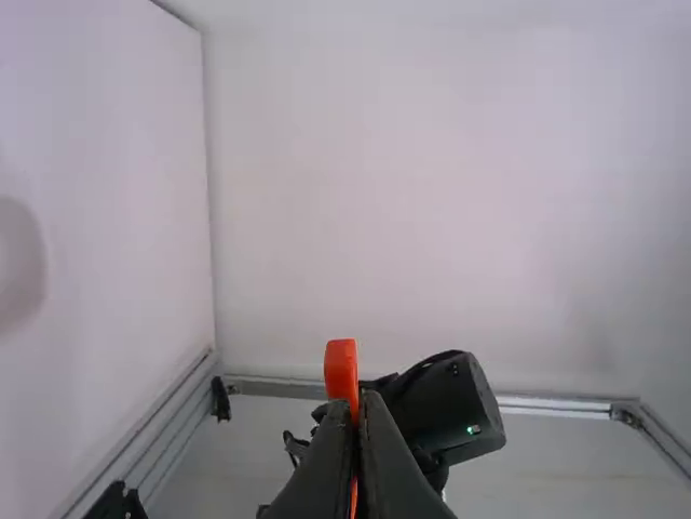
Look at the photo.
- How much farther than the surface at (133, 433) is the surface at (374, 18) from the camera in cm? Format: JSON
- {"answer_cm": 12.0}
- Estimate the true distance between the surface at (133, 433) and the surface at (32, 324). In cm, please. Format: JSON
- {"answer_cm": 28.2}
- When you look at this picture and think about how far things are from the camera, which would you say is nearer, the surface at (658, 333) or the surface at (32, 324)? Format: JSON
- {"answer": "surface at (32, 324)"}
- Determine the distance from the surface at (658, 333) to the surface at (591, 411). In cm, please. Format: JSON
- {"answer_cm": 23.2}
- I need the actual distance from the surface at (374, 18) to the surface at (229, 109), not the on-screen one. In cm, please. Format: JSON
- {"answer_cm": 34.9}
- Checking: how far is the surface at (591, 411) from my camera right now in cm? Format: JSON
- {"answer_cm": 96.3}
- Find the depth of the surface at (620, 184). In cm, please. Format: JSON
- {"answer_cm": 87.6}
